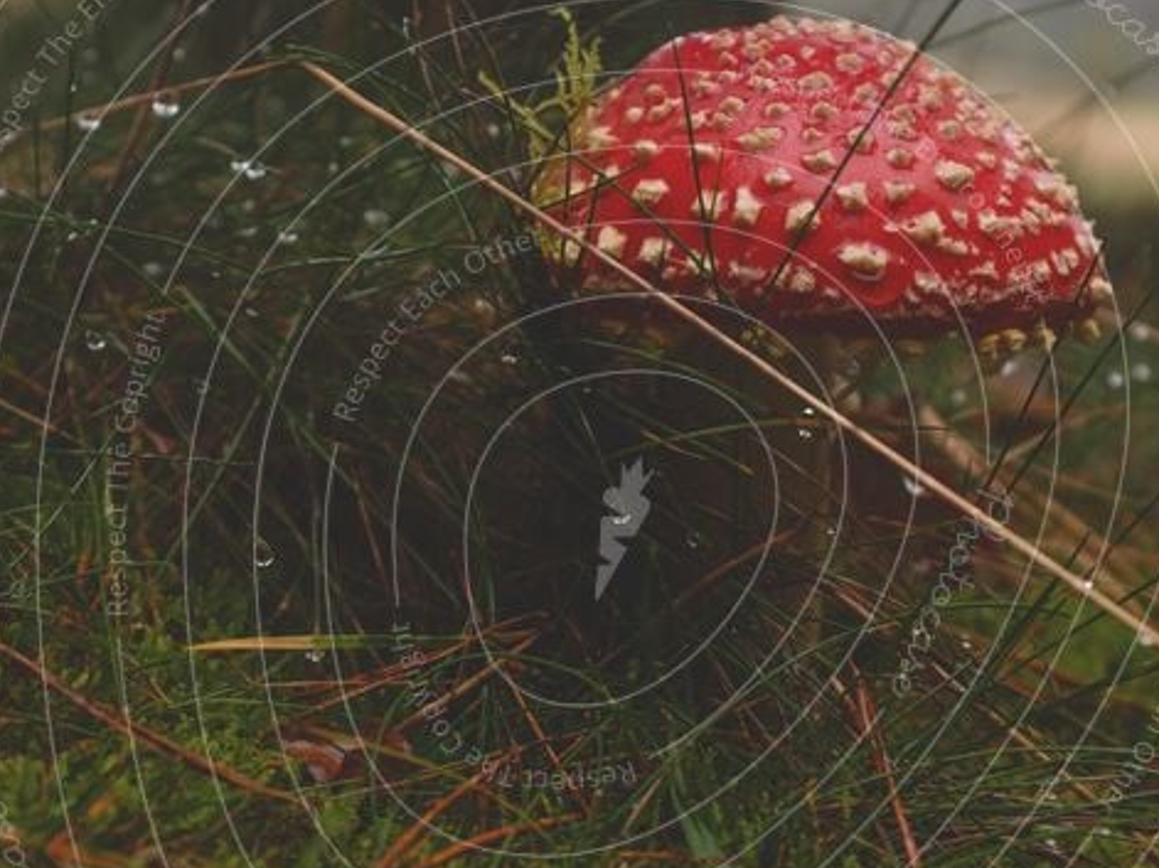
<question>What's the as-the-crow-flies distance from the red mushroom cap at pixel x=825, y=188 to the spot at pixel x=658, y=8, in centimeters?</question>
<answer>17.3 centimeters or so.</answer>
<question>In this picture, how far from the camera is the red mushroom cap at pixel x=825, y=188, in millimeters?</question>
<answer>Estimated at 382 millimeters.</answer>
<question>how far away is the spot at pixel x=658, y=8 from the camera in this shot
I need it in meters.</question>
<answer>It's 0.534 meters away.</answer>
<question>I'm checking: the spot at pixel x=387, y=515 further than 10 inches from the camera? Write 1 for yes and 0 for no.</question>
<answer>1</answer>
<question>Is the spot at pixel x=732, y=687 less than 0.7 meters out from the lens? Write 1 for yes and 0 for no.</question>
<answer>1</answer>
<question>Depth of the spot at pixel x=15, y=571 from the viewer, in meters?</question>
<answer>Its depth is about 0.385 meters.</answer>
